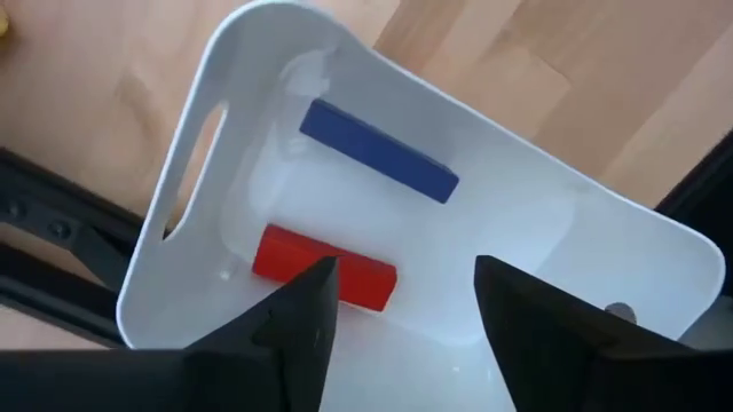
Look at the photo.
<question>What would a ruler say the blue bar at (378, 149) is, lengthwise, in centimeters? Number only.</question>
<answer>8.3</answer>
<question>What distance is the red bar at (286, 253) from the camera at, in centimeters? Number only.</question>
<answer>19.4</answer>
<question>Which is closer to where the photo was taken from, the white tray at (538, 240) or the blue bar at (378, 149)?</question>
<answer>blue bar</answer>
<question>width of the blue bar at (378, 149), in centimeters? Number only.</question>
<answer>1.8</answer>
